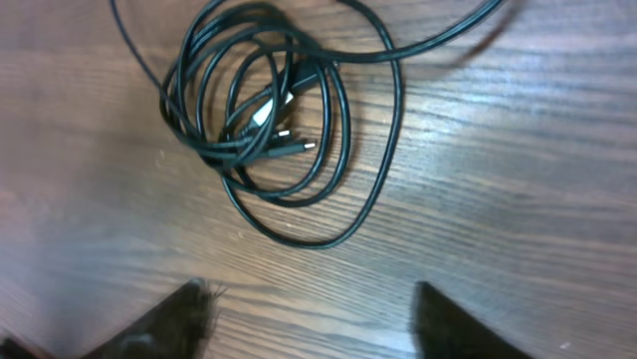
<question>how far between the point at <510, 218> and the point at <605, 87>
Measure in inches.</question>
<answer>approx 2.7 inches</answer>
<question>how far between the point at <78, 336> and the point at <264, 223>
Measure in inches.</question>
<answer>approx 11.6 inches</answer>
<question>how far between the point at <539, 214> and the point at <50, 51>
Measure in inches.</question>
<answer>approx 17.3 inches</answer>
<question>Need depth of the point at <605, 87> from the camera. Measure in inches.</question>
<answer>Roughly 5.4 inches from the viewpoint.</answer>
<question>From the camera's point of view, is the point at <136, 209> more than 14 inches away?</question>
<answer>No</answer>
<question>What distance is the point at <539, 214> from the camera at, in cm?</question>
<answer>Around 15.3 centimetres.</answer>
